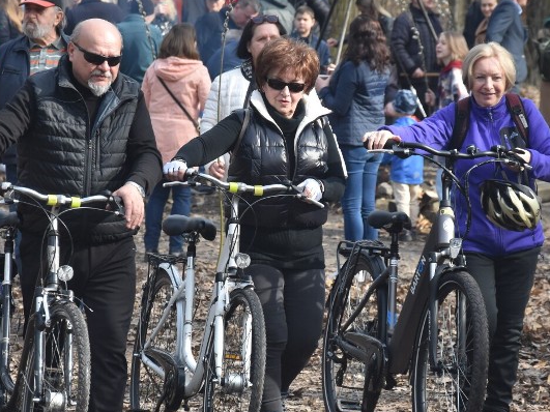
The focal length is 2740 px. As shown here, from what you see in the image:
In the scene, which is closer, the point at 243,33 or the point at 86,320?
the point at 86,320

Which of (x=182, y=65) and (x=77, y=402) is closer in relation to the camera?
(x=77, y=402)

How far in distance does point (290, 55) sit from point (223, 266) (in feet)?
3.60

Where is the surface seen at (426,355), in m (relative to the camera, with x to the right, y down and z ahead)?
(0.73, 0.72, 13.13)

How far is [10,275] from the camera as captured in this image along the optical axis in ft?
40.9

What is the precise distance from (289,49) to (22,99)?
165 cm

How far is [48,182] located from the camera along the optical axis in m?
12.2

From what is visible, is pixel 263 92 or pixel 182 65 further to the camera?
pixel 182 65

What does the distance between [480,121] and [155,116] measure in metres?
9.61

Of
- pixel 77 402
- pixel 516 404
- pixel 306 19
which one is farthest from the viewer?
pixel 306 19

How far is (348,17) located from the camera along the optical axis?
38118 millimetres

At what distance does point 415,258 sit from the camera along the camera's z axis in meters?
25.5

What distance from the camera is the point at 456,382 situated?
41.3 ft

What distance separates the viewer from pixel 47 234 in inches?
468

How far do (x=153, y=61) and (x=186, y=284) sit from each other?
1139cm

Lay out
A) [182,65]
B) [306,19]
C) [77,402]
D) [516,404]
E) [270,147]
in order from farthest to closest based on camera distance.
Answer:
1. [306,19]
2. [182,65]
3. [516,404]
4. [270,147]
5. [77,402]

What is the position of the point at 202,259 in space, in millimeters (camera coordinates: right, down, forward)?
(-665, 489, 25107)

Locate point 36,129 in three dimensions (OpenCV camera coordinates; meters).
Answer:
(-1.06, -0.34, 12.15)

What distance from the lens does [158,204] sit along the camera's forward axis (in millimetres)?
23363

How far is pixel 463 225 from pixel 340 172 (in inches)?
26.4

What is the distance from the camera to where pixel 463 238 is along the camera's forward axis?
44.2 ft

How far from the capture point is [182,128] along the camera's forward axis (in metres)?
23.1

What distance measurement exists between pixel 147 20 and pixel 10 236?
57.4ft
